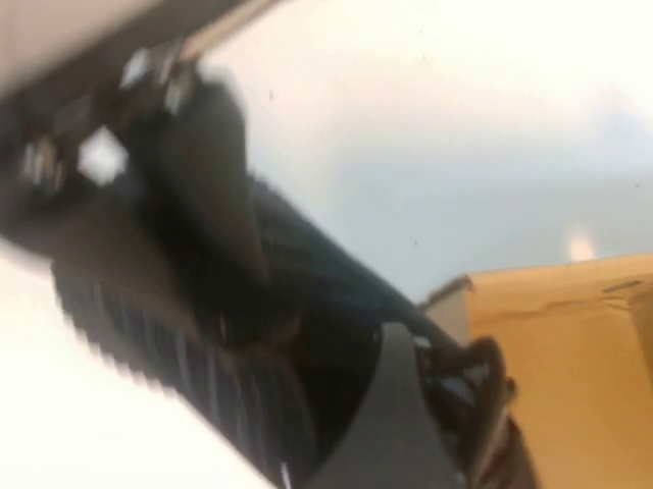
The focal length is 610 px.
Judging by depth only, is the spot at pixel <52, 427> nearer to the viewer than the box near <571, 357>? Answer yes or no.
Yes.
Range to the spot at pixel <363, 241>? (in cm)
About 47.9 centimeters.
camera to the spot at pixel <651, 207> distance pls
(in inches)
About 21.7 inches.
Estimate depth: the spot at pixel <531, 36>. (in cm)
About 58.9 centimeters.
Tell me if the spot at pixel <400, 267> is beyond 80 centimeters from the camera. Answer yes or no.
No.
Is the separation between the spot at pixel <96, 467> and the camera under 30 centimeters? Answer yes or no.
No.
